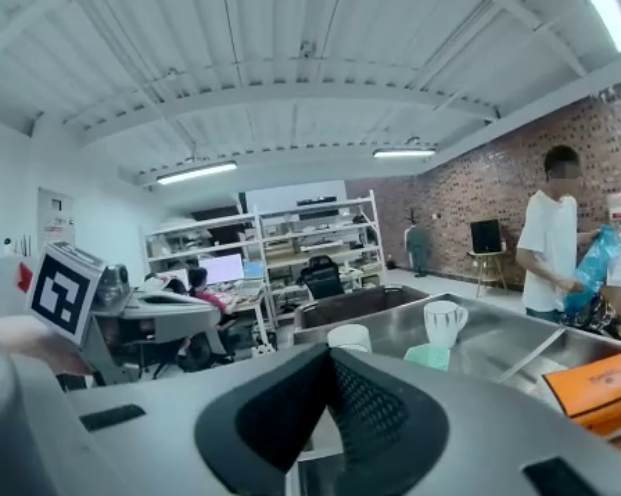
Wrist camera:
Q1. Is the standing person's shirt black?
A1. No, the standing person's shirt is white.

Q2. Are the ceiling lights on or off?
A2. Switched on

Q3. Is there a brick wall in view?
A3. Yes, on the right

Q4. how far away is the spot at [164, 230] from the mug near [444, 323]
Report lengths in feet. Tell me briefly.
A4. That's roughly 12.4 feet.

